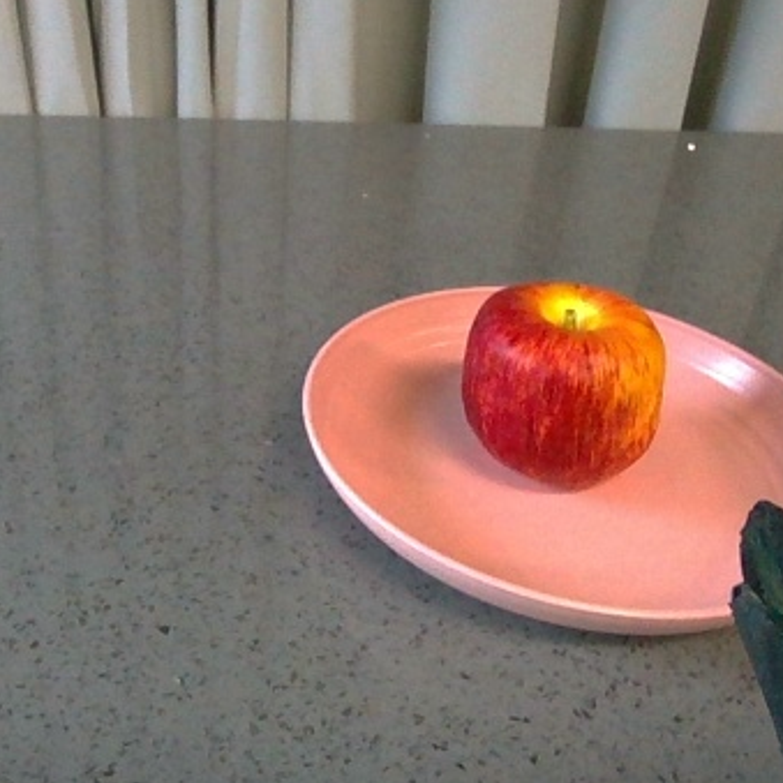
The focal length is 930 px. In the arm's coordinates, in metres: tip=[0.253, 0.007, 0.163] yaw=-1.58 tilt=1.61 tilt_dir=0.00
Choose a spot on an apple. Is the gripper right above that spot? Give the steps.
Apple: at (562, 382)
Where the gripper would land: below the image
Gap right in the image ~ 0.094 m
Gap up in the image ~ 0.180 m
Image right, in the arm's axes = (cos(yaw), sin(yaw)) = (cos(-1.58), sin(-1.58)) = (-0.009, -1.000)
Image up, in the arm's axes = (-sin(yaw), cos(yaw)) = (1.000, -0.009)
Move = gap right * image right + gap up * image up = 0.094 * (-0.009, -1.000) + 0.180 * (1.000, -0.009) = (0.179, -0.096) m
Target = tip + move = (0.253, 0.007) + (0.179, -0.096) = (0.432, -0.089) m
Length of the move = sqrt(0.179**2 + (-0.096)**2) = 0.203 m
Lined up (within 0.02 m)? 0.203 >= 0.02, so no
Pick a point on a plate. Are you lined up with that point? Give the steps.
Plate: at (673, 543)
Where the gripper would land: below the image
Gap right in the image ~ 0.139 m
Gap up in the image ~ 0.163 m
Image right, in the arm's axes = (cos(yaw), sin(yaw)) = (cos(-1.58), sin(-1.58)) = (-0.009, -1.000)
Image up, in the arm's axes = (-sin(yaw), cos(yaw)) = (1.000, -0.009)
Move = gap right * image right + gap up * image up = 0.139 * (-0.009, -1.000) + 0.163 * (1.000, -0.009) = (0.162, -0.140) m
Target = tip + move = (0.253, 0.007) + (0.162, -0.140) = (0.415, -0.133) m
Length of the move = sqrt(0.162**2 + (-0.140)**2) = 0.214 m
Lined up (within 0.02 m)? 0.214 >= 0.02, so no
